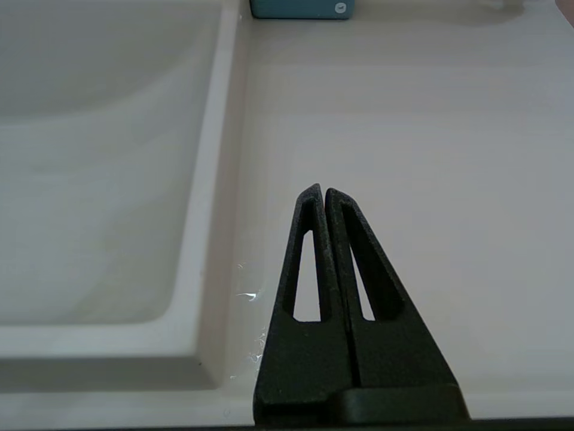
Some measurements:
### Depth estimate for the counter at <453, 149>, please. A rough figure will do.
Approximately 33cm.

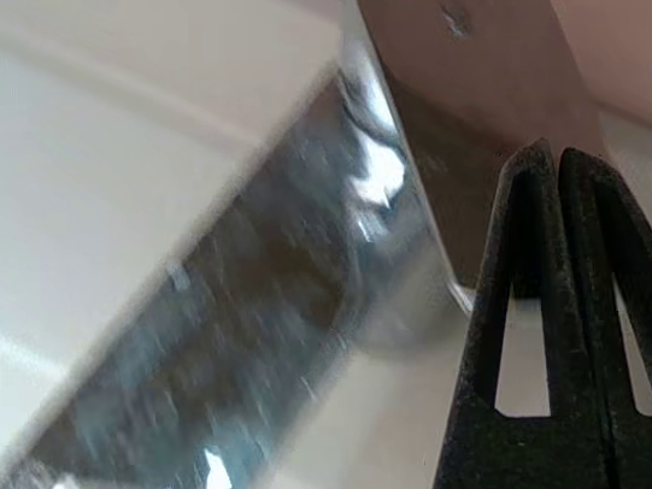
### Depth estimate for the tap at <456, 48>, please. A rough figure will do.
Approximately 15cm.

